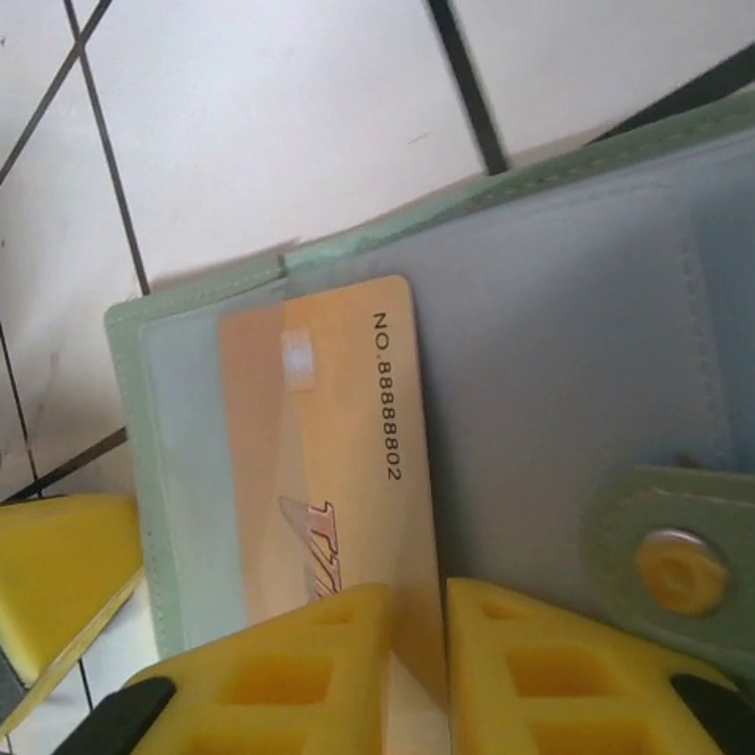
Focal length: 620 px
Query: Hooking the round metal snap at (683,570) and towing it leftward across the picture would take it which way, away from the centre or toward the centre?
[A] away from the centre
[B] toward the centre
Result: B
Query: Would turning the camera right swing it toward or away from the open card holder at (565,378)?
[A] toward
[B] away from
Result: A
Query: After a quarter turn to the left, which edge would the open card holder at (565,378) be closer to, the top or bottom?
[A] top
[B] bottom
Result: A
